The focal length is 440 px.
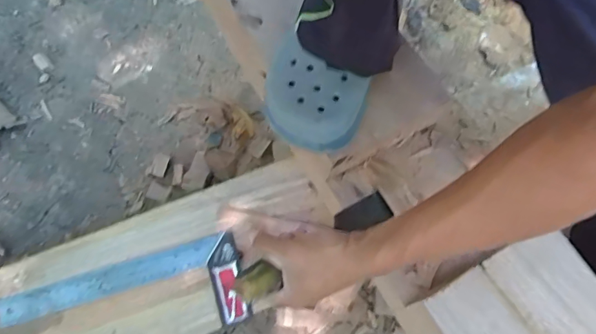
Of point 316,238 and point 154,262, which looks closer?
point 316,238

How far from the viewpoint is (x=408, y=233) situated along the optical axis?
35.1cm

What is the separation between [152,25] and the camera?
3.443 ft

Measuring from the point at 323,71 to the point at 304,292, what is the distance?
0.23 m

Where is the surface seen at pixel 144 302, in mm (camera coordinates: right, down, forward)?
(-195, 173, 555)

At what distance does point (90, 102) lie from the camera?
983mm

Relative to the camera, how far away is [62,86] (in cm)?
99.8

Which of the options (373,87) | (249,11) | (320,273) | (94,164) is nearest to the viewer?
(320,273)

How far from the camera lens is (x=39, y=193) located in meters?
0.92

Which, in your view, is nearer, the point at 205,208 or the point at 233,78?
the point at 205,208

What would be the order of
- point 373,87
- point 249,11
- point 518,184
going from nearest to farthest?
point 518,184, point 373,87, point 249,11

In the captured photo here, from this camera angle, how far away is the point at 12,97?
38.43 inches

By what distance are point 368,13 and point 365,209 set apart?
0.729 ft

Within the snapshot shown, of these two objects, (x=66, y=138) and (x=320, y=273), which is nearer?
(x=320, y=273)

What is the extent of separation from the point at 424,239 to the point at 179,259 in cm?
35.5

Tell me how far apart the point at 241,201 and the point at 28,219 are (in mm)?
561

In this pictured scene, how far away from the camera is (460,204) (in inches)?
12.49

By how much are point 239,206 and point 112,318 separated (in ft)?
0.70

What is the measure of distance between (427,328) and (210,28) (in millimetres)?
841

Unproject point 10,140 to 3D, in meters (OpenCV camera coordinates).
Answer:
(-0.617, -0.056, 0.948)

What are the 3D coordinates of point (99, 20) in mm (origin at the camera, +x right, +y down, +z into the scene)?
(-465, -343, 1043)

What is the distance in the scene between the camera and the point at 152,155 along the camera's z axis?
93.3 centimetres

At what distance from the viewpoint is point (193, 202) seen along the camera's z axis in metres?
0.61
